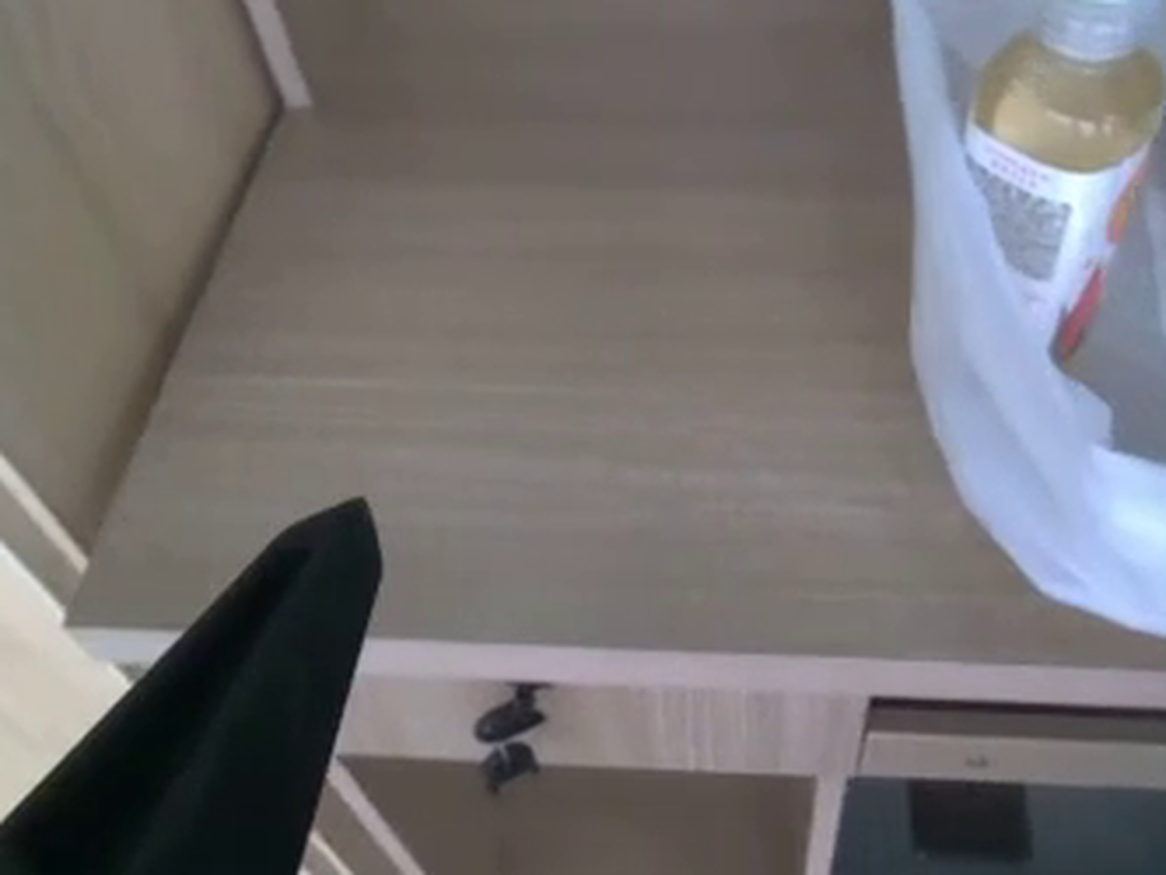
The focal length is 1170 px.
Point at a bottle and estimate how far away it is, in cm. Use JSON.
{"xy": [1069, 106], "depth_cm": 38.6}
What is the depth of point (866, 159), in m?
0.592
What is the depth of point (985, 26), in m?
0.490
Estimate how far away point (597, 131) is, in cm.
60.6
